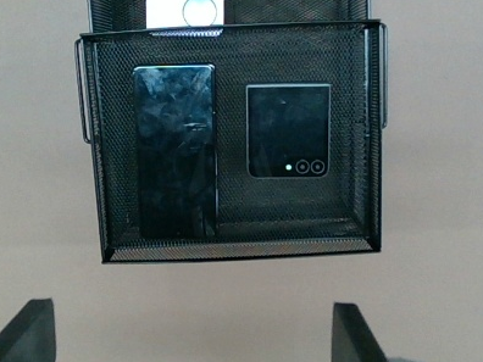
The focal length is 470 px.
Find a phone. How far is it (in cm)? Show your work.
Pixel: (172, 95)
Endpoints: (173, 66), (178, 239)
Apparent size = sqrt((178 - 173)^2 + (239 - 66)^2) = 173 px
True size: about 15.9 cm
Depth = focal length * true size / apparent size = 470 * 15.9 / 173 = 43.2 cm
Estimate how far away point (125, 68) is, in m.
0.420
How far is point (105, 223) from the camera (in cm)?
42.1
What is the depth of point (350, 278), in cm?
57.8
